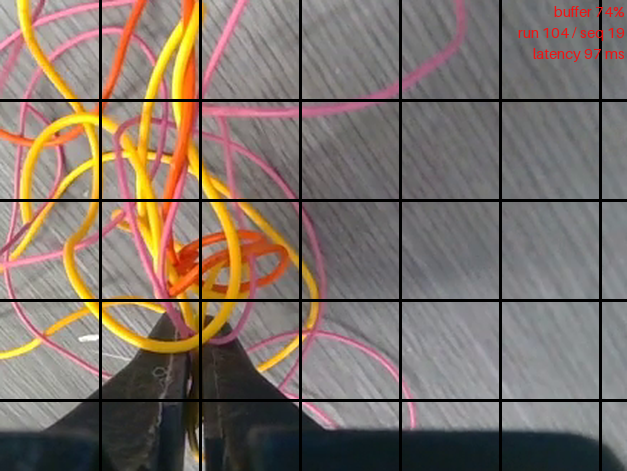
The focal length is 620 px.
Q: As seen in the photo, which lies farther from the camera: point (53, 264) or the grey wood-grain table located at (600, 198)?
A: point (53, 264)
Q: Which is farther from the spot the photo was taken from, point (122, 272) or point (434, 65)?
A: point (122, 272)
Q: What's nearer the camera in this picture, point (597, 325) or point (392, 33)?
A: point (392, 33)
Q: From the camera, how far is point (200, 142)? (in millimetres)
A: 148 millimetres
